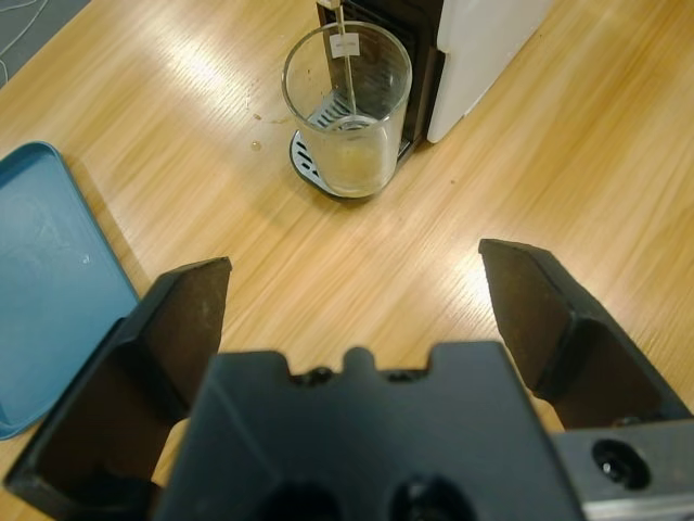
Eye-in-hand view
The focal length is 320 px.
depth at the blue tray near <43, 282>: 280 millimetres
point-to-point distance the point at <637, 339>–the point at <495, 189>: 158 millimetres
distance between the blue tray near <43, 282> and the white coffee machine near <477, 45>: 391 millimetres
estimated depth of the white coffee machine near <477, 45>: 201 millimetres
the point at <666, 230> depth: 257 millimetres
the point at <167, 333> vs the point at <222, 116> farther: The point at <222, 116>
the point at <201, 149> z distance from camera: 297 millimetres
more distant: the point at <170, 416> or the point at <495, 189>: The point at <495, 189>
